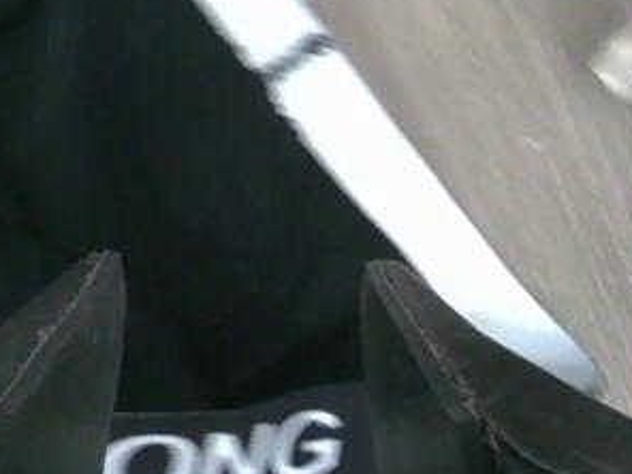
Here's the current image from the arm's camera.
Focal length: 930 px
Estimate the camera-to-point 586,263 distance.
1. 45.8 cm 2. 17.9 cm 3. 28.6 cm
3.
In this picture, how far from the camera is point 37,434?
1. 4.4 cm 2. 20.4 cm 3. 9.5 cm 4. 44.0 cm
3.
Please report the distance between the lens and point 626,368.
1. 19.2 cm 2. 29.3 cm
2.
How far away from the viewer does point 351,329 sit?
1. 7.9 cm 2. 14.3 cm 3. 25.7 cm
3.
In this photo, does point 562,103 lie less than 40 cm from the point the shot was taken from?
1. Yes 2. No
1.
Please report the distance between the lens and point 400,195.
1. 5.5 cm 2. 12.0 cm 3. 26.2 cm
3.
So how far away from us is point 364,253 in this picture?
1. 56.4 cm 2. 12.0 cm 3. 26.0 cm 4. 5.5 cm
3.
